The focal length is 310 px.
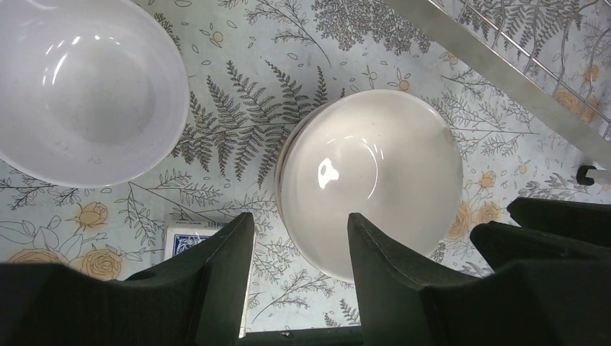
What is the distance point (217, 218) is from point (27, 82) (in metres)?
0.147

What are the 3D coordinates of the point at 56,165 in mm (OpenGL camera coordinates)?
(-149, 7, -182)

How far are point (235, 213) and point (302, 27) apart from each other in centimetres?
15.9

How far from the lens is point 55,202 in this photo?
0.217m

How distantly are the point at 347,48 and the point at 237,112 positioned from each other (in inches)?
4.20

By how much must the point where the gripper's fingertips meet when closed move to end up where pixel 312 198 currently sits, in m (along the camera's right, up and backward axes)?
(0.006, 0.002, -0.083)

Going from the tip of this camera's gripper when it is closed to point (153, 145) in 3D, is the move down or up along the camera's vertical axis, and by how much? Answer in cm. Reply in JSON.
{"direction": "up", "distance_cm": 3.9}

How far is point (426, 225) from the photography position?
0.685ft

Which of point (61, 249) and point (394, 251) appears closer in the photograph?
point (394, 251)

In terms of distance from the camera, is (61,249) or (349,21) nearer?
(61,249)

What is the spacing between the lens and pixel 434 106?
29.0 cm

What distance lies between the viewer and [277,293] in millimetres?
272

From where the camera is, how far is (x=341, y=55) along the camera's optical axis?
25.9 centimetres

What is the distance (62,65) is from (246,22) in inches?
4.94

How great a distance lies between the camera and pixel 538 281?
0.034 m

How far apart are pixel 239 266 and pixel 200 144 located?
15.0cm

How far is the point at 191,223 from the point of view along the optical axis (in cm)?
23.7

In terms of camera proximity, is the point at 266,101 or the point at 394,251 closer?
the point at 394,251

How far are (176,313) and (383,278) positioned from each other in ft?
0.170

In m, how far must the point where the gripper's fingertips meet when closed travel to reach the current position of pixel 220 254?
0.063

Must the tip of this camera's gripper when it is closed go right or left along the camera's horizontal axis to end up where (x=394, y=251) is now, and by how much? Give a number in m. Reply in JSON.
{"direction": "right", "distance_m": 0.029}

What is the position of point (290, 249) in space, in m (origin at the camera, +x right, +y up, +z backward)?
(-0.014, -0.064, -0.270)

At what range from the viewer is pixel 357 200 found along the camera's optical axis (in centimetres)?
24.6

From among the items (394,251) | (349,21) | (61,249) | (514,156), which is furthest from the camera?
(514,156)

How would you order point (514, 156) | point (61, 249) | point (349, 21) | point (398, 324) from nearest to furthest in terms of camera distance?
point (398, 324)
point (61, 249)
point (349, 21)
point (514, 156)

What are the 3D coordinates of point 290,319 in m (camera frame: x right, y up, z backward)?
(-0.015, -0.129, -0.278)

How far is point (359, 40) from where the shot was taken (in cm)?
26.2
